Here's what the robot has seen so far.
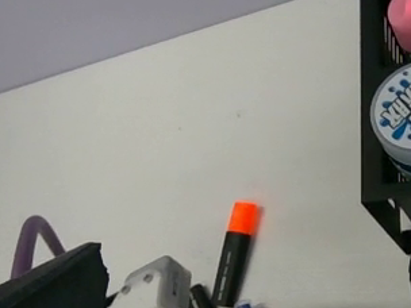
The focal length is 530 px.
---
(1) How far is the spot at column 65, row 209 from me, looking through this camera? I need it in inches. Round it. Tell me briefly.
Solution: Maybe 28 in.
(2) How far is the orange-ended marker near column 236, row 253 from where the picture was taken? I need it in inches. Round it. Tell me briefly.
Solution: Estimated at 20 in.
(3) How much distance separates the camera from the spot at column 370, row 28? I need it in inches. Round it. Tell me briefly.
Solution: Approximately 15 in.
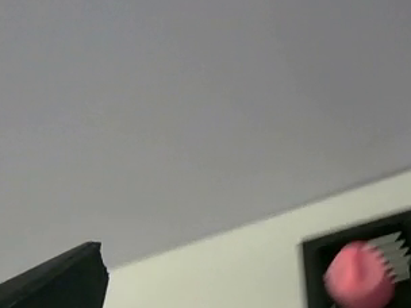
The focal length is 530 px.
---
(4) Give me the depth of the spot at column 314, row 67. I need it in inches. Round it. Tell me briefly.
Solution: Looks like 19 in.
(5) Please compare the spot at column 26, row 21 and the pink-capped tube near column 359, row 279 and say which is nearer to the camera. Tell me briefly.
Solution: The pink-capped tube near column 359, row 279, I think.
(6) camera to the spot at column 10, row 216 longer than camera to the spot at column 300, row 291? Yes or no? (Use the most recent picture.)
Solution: Yes.
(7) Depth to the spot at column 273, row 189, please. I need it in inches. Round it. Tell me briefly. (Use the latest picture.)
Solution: It's about 24 in away.
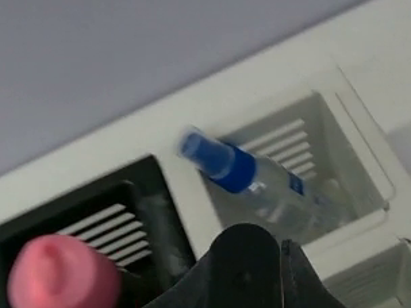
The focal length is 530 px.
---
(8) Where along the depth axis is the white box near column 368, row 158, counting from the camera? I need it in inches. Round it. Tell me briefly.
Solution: I'd estimate 10 in.
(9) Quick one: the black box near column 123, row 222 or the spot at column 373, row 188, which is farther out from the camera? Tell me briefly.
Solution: The more distant is the black box near column 123, row 222.
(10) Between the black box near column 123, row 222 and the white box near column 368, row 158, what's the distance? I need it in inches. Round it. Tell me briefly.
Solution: Best guess: 6 in.
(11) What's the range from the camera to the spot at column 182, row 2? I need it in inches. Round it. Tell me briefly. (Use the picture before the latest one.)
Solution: Close to 17 in.
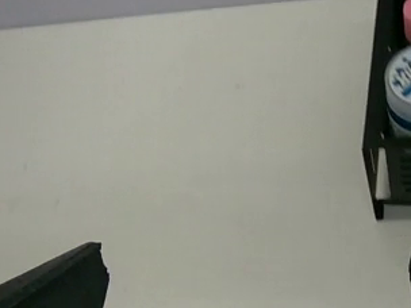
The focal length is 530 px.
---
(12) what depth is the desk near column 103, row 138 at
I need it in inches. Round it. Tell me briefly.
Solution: Roughly 27 in.
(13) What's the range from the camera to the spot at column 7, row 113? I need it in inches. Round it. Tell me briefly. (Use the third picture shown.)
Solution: About 17 in from the camera.
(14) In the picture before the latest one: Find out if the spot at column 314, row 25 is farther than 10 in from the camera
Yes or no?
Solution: Yes.
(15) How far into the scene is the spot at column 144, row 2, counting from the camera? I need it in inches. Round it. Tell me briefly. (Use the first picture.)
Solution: Estimated at 27 in.
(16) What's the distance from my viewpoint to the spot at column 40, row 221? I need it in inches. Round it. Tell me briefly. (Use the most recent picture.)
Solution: Approximately 26 in.
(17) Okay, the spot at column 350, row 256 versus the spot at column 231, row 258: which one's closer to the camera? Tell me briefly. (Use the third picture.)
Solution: The closer one is the spot at column 231, row 258.
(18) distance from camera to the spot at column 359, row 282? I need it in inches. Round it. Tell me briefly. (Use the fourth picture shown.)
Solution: Its depth is about 19 in.
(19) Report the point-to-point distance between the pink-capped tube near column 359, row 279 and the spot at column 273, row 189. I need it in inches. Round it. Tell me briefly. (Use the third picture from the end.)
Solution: Roughly 10 in in a straight line.
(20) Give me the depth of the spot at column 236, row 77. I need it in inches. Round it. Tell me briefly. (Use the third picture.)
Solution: About 18 in.
